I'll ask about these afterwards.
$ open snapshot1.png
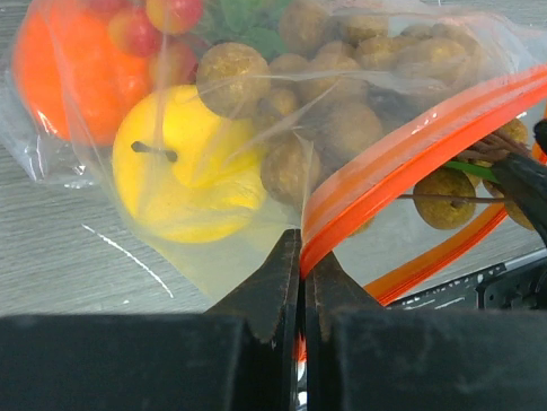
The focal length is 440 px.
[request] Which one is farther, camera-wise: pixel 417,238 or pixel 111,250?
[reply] pixel 417,238
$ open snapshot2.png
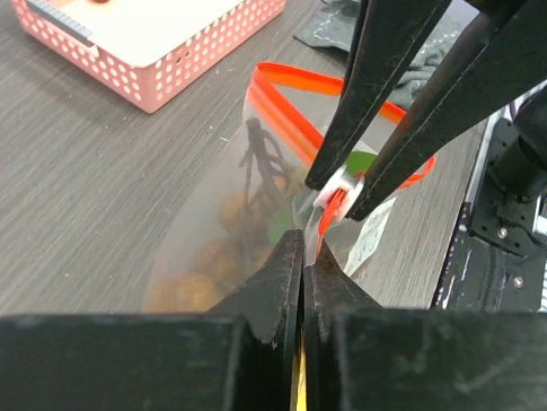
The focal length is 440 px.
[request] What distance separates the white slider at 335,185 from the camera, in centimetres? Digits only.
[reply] 12.6
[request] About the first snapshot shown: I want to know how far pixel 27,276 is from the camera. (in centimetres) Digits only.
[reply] 28.6
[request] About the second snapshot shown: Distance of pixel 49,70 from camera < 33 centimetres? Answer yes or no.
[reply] no
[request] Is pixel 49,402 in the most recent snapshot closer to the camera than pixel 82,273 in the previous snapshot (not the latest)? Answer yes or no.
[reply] yes
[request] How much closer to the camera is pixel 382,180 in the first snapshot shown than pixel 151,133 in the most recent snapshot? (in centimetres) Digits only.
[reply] 37.9
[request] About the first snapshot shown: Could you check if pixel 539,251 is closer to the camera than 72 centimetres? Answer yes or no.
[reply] yes
